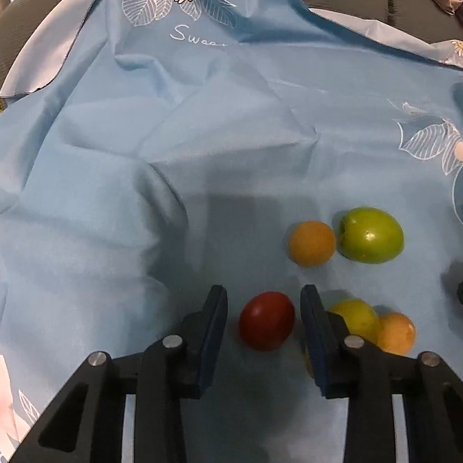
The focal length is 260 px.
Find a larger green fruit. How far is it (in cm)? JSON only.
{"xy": [371, 234], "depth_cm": 13.4}
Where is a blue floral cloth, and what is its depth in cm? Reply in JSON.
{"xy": [142, 164], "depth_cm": 12.7}
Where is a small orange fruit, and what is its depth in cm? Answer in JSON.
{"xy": [396, 332], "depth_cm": 11.1}
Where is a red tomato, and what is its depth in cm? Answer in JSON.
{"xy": [266, 320], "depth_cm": 11.1}
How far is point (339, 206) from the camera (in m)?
0.168
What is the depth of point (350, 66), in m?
0.306
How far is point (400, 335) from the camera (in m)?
0.111
